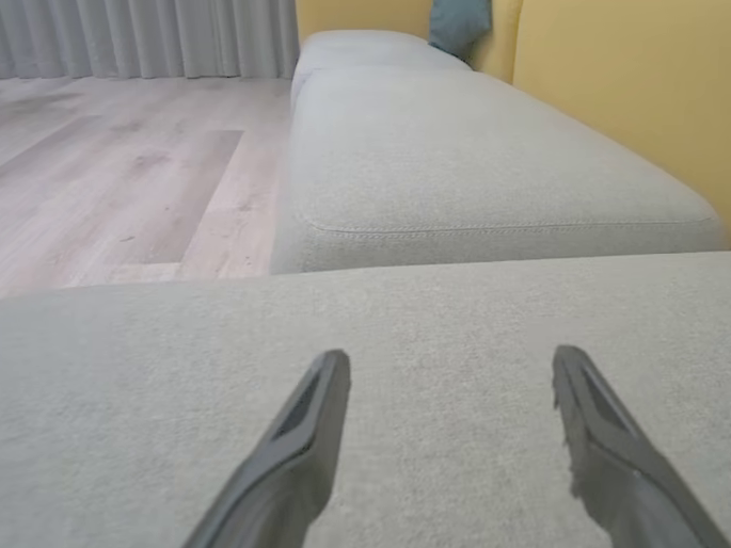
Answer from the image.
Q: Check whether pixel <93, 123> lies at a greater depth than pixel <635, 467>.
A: yes
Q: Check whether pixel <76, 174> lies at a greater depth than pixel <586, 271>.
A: yes
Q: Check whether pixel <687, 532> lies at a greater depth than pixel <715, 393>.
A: no
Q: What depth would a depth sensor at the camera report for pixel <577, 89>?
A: about 1088mm
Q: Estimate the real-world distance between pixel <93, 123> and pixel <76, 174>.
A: about 714mm
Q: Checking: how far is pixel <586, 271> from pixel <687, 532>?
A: about 355mm
